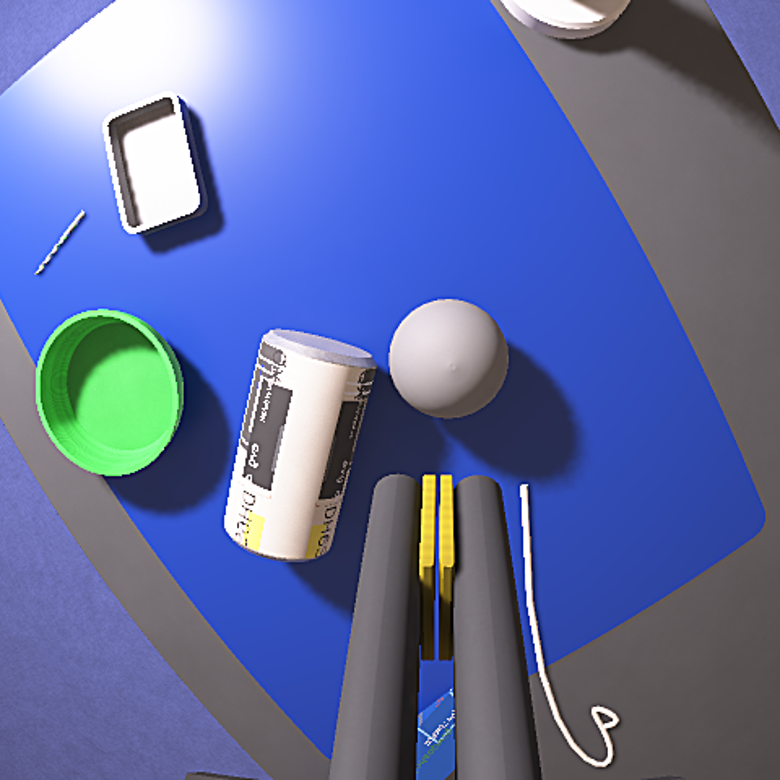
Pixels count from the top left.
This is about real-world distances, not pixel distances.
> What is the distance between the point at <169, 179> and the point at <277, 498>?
~0.21 m.
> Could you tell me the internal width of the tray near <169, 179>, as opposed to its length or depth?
~0.05 m.
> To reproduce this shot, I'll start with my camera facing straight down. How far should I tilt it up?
~10 deg.
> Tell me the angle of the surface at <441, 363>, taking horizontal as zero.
~10 deg.
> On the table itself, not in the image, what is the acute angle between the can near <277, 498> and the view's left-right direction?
~75 deg.
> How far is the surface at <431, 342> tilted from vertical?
~60 deg.
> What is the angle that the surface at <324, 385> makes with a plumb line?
~72 deg.
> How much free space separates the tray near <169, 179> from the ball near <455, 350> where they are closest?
~0.14 m.
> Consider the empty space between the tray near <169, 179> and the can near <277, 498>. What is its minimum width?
~0.09 m.
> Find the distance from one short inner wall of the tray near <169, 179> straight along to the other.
~0.07 m.
